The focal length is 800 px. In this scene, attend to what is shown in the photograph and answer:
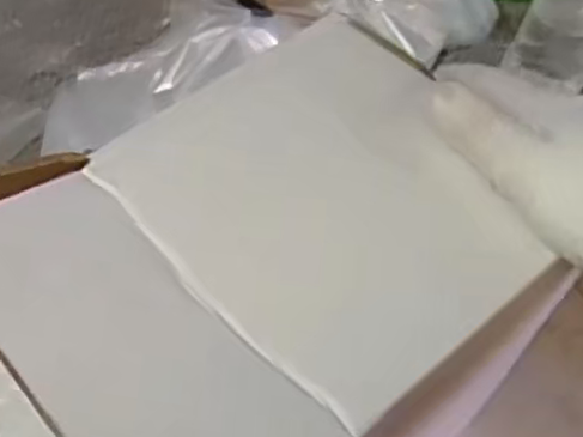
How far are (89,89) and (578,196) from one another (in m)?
0.437

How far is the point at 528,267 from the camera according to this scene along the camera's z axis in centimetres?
35.3

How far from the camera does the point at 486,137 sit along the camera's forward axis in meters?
0.367

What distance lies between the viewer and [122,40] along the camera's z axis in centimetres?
74.7

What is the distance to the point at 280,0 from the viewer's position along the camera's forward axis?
2.627ft

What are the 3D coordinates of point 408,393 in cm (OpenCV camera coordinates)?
(3.9, 6.2, 31.3)

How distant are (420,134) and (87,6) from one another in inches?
19.62

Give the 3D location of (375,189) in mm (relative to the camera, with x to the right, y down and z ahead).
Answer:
(33, -13, 364)

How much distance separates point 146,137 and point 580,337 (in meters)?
0.364

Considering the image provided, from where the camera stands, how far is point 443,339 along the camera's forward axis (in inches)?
12.92

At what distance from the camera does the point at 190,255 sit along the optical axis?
12.81 inches

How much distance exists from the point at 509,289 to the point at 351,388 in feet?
0.271

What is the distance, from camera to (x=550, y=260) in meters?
0.354

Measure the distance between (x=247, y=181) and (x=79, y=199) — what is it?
0.073 metres

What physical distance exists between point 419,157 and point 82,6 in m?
0.507

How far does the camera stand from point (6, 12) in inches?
29.57

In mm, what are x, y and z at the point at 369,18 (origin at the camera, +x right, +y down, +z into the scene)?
(69, -190, 778)

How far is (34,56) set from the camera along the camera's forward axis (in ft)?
2.359
